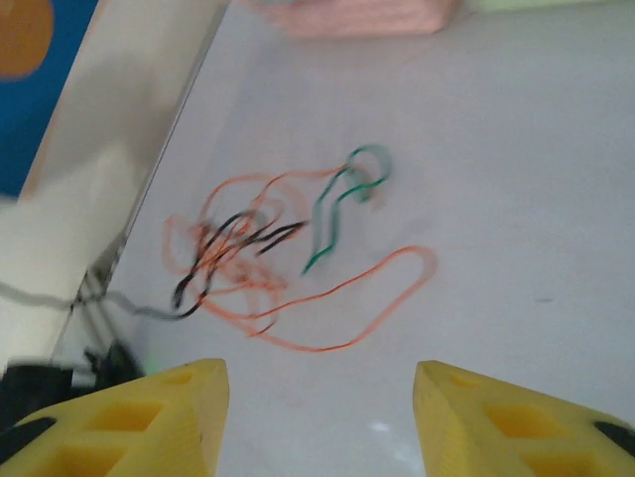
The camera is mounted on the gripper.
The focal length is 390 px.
What is the depth value of pixel 228,293?
1: 105 millimeters 2: 196 millimeters 3: 369 millimeters
=> 3
What's the range from the camera to pixel 247,111?
1: 834 millimeters 2: 436 millimeters
=> 2
In this image, which is closer: pixel 285,332 or pixel 94,120?
1: pixel 94,120 2: pixel 285,332
=> 2
Is pixel 405,440 less than 100 millimeters away from where the picture was taken?
1: Yes 2: No
=> 2
What depth would a depth sensor at the camera report for pixel 355,74?
1: 198 millimeters 2: 331 millimeters
=> 2
From the camera, how far is pixel 445,247?
1: 234 millimeters 2: 107 millimeters
=> 1
